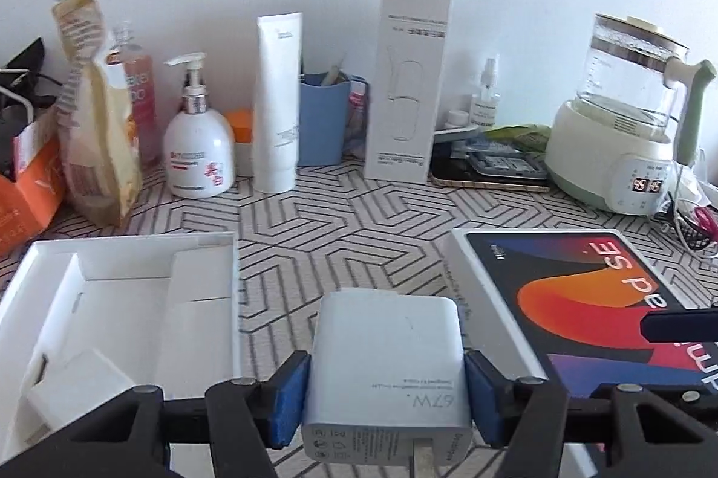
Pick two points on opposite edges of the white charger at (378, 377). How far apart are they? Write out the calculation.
Real size ≈ 4.7 cm
Opposite edges: (309, 373), (465, 383)
Apparent size = √((465 - 309)² + (383 - 373)²) = 156 px
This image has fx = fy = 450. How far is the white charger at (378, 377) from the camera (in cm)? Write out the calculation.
Depth = focal length × real size / apparent size = 450 × 4.7 / 156 = 13.6 cm
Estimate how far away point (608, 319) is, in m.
0.279
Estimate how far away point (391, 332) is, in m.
0.149
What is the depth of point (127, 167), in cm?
34.4
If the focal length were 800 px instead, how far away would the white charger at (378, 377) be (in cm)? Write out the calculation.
Depth = focal length × real size / apparent size = 800 × 4.7 / 156 = 24.1 cm
